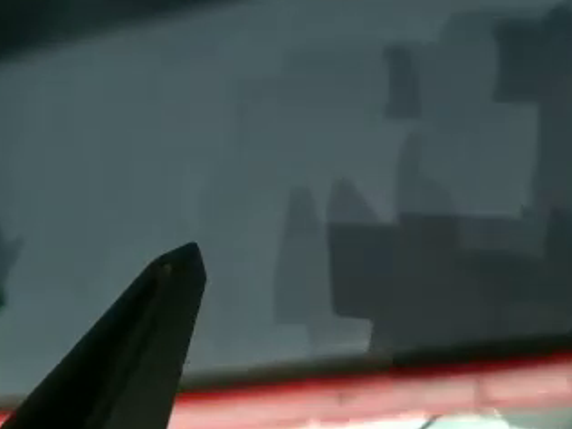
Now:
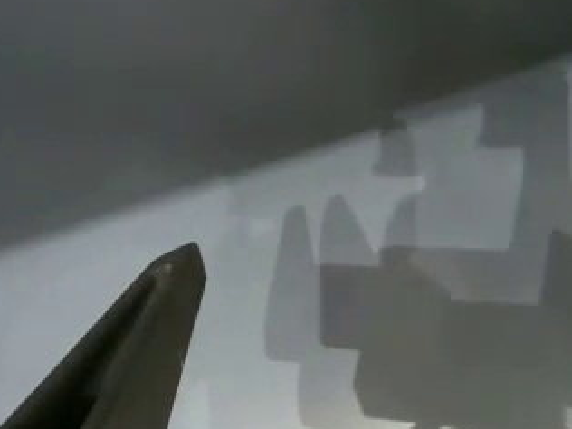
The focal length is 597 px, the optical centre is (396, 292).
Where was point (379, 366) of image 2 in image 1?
[564, 156]
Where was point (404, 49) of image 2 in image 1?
out of view
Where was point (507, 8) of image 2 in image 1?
out of view
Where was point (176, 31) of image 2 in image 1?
out of view
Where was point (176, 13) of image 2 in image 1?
out of view
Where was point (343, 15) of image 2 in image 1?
out of view
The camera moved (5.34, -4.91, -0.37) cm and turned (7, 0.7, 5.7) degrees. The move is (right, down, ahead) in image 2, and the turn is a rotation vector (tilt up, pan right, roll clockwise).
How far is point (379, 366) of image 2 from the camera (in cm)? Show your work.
Same point in image 1: (564, 156)
Lens distortion: small
Without the rotation = (564, 156) rotated by (-7, -0.7, -5.7) degrees = (542, 216)
Disparity in x = 542 - 379 = 163 px
Pixels from centre = 542 - 396 = 146 px
Depth = (focal length × move right - pixels from centre × move ahead) / disparity = (597 × 5.34 - 146 × (-0.37)) / 163 = (3187.98 - (-54.02)) / 163 = 3242 / 163 = 19.9 cm
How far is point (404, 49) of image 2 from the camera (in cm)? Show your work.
Same point in image 1: out of view, so can't triangulate
Estimated depth ≈ 21.0 cm
